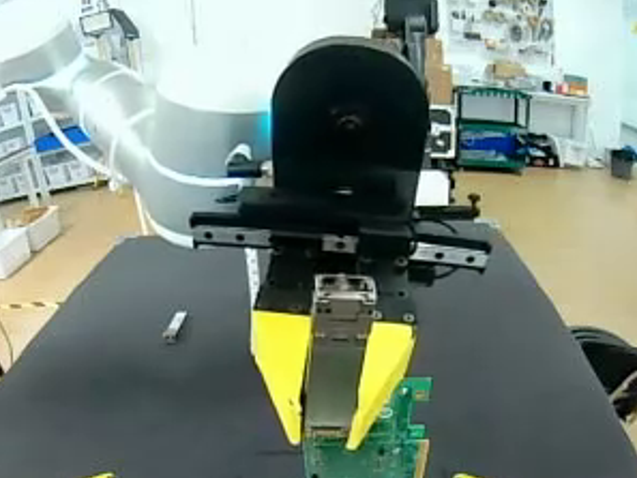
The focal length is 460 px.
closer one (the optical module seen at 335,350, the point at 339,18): The optical module seen at 335,350.
